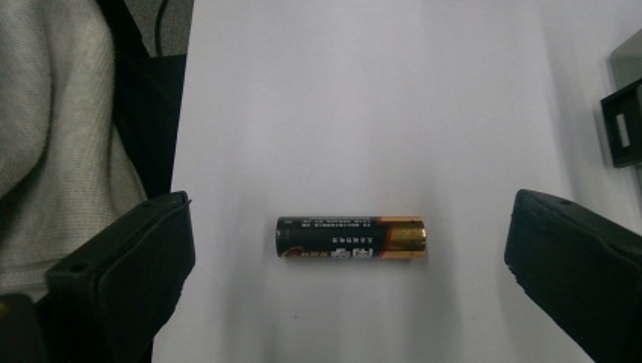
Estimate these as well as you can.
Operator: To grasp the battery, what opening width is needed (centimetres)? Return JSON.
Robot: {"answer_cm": 1.3}
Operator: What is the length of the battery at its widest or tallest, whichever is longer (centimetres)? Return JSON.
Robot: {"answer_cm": 4.9}
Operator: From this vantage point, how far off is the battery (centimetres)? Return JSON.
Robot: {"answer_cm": 10.8}
